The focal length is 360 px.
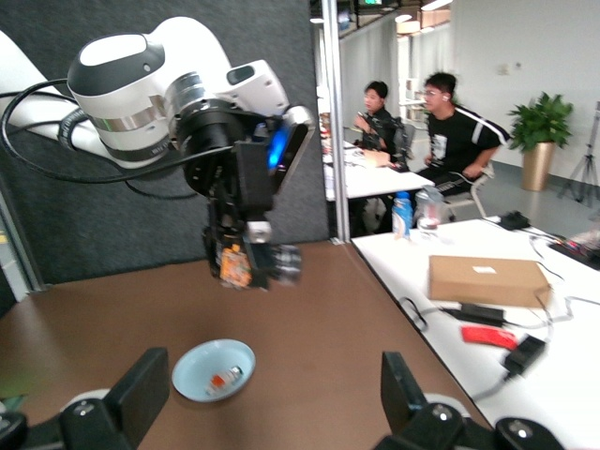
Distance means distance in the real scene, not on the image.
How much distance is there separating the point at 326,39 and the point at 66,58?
2.796ft

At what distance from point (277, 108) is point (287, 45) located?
0.963 metres

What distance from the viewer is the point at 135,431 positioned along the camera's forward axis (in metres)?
0.120

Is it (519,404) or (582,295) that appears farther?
(582,295)

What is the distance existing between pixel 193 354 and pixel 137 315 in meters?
0.330

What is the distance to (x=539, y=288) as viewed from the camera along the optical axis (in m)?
0.938

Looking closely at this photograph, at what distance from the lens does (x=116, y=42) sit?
1.312 feet

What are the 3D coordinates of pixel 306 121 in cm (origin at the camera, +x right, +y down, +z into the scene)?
(0.4, -12.3, 42.2)

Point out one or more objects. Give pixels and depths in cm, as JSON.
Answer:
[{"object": "switch", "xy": [238, 267], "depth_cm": 37.1}]

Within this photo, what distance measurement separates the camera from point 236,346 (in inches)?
35.03

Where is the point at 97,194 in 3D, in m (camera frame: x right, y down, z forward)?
(-0.760, -0.120, 1.334)

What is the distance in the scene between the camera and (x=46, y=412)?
772mm

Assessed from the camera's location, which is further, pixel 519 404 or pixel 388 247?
pixel 388 247

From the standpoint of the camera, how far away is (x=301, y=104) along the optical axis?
1.328m

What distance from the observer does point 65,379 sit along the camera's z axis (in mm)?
861

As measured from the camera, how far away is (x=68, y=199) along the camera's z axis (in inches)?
52.12

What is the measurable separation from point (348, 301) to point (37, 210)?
3.840 feet

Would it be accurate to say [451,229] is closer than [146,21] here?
No
